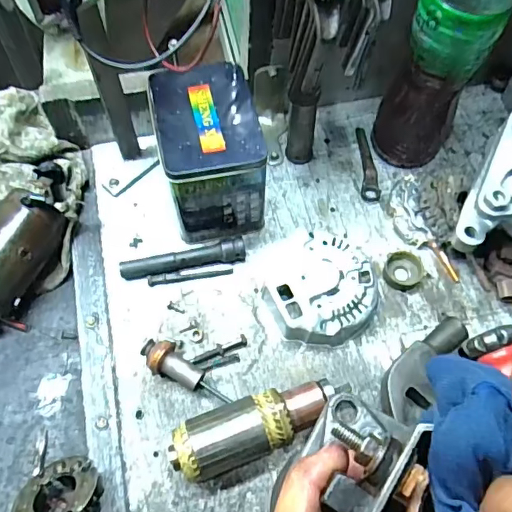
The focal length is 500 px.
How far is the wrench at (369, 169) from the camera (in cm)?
58.2
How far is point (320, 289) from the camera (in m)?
0.475
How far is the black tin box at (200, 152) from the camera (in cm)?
50.7
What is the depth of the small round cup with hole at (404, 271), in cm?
51.4
